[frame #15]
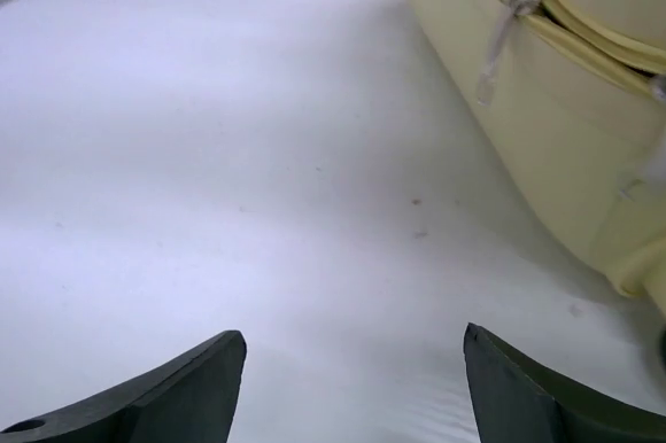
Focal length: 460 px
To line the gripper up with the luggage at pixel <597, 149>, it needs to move 93 mm right.
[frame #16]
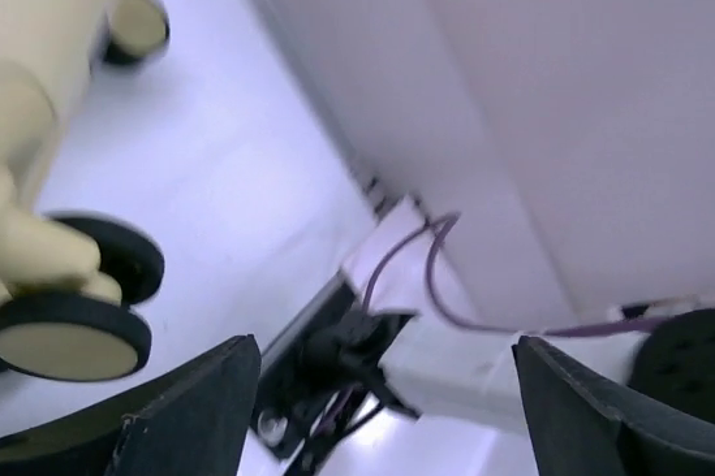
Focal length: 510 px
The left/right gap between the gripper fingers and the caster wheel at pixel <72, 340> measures 116 mm left.
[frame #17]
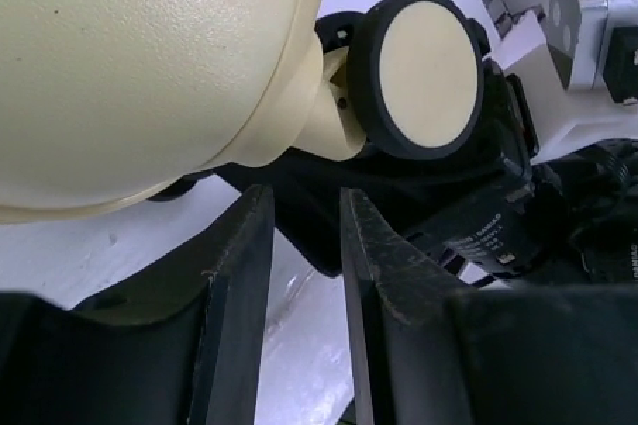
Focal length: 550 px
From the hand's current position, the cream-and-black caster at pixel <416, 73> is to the right.
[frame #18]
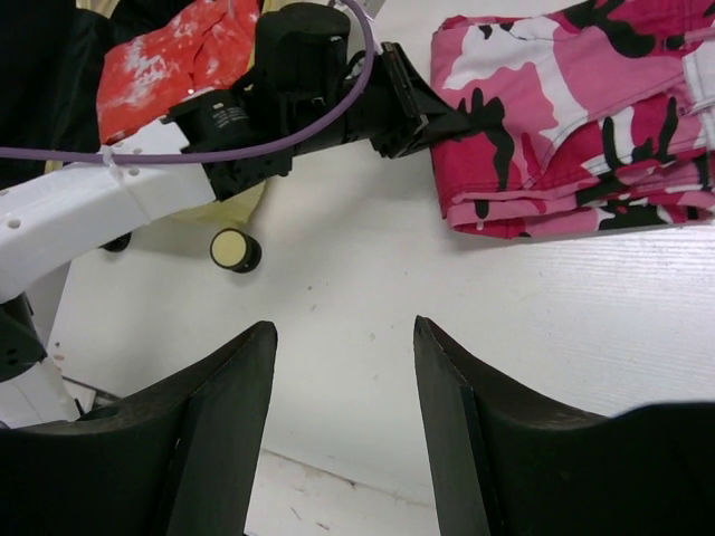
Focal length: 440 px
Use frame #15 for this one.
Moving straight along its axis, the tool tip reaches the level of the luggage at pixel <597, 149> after 68 mm.
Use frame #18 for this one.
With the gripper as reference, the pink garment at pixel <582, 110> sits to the right.
